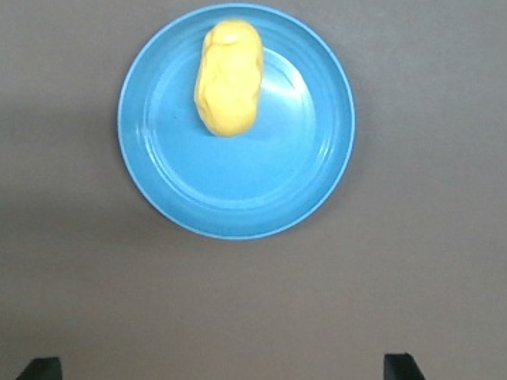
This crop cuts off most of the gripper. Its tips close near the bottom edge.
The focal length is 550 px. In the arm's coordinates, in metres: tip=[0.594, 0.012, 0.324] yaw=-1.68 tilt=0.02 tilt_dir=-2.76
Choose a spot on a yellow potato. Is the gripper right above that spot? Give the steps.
Yellow potato: at (230, 79)
Where the gripper would land: (239, 185)
Gap right in the image ≈ -0.005 m
Gap up in the image ≈ 0.091 m
Image right, in the arm's axes = (cos(yaw), sin(yaw)) = (cos(-1.68), sin(-1.68)) = (-0.109, -0.994)
Image up, in the arm's axes = (-sin(yaw), cos(yaw)) = (0.994, -0.109)
Move = gap right × image right + gap up × image up = -0.005 × (-0.109, -0.994) + 0.091 × (0.994, -0.109) = (0.091, -0.005) m
New position = tip + move = (0.594, 0.012) + (0.091, -0.005) = (0.685, 0.007) m
Length of the move = √(0.091² + (-0.005)²) = 0.091 m
Lined up (within 0.02 m)? 0.091 ≥ 0.02, so no
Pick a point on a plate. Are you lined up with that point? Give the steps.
Plate: at (251, 185)
Where the gripper would land: (239, 185)
Gap right in the image ≈ 0.010 m
Gap up in the image ≈ 0.001 m
Image right, in the arm's axes = (cos(yaw), sin(yaw)) = (cos(-1.68), sin(-1.68)) = (-0.109, -0.994)
Image up, in the arm's axes = (-sin(yaw), cos(yaw)) = (0.994, -0.109)
Move = gap right × image right + gap up × image up = 0.010 × (-0.109, -0.994) + 0.001 × (0.994, -0.109) = (0.000, -0.010) m
New position = tip + move = (0.594, 0.012) + (0.000, -0.010) = (0.594, 0.002) m
Length of the move = √(0.000² + (-0.010)²) = 0.010 m
Lined up (within 0.02 m)? 0.010 < 0.02, so yes
